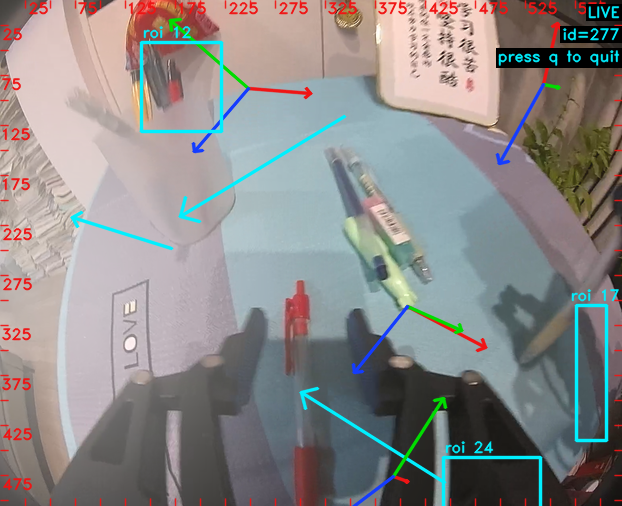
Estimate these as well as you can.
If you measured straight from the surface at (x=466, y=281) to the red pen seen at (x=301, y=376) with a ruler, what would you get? Just about 12.1 cm.
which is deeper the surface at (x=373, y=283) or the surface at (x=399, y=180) It's the surface at (x=399, y=180).
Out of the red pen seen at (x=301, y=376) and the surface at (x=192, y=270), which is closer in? The red pen seen at (x=301, y=376), it seems.
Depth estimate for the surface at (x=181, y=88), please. About 11.5 cm.
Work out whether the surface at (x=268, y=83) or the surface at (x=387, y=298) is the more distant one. The surface at (x=268, y=83) lies farther out.
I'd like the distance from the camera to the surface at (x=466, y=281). The surface at (x=466, y=281) sits about 14.0 cm away.
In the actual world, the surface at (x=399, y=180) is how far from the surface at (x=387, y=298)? The distance is about 10.7 cm.
